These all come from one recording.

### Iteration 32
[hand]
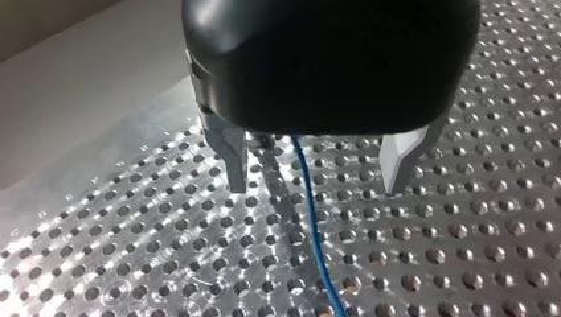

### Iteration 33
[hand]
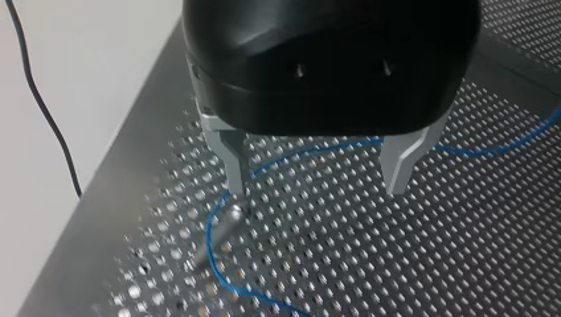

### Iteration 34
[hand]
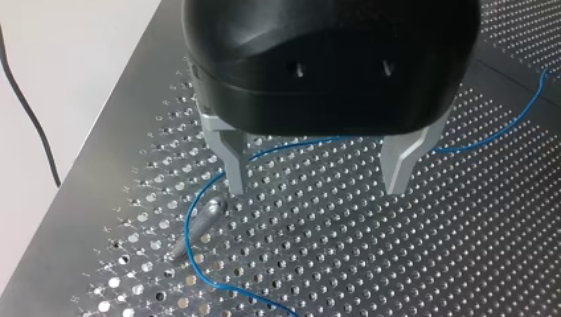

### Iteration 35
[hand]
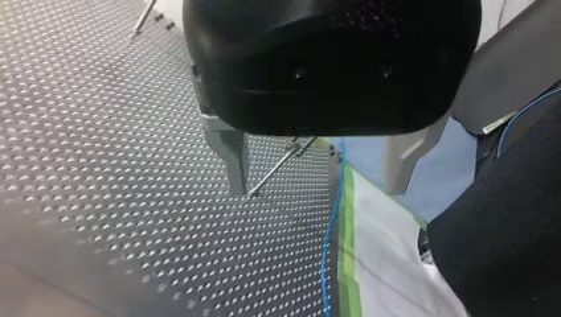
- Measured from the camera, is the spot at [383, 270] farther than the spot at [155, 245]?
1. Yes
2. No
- 1.
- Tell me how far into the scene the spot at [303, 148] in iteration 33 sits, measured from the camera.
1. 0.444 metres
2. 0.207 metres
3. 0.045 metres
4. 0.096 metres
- 1.
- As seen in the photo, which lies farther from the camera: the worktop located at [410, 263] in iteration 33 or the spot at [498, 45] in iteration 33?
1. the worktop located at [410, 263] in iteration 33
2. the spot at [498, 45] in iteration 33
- 2.
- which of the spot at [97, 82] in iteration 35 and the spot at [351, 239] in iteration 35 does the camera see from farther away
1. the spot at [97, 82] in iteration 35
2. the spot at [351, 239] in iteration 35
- 2.
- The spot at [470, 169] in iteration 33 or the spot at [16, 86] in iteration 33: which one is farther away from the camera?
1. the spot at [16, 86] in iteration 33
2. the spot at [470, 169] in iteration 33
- 2.
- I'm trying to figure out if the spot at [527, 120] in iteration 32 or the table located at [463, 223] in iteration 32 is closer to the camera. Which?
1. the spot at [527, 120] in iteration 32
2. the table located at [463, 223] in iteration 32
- 2.
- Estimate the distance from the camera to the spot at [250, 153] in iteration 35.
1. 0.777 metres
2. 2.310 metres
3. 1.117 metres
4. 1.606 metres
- 1.
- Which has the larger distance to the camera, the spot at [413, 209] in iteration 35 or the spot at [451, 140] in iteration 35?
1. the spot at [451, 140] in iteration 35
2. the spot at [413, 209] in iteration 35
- 1.
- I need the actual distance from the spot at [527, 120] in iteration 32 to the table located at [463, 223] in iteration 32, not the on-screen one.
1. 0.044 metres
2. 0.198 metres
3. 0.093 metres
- 3.
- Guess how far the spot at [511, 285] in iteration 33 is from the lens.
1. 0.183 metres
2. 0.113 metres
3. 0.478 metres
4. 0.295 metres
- 3.
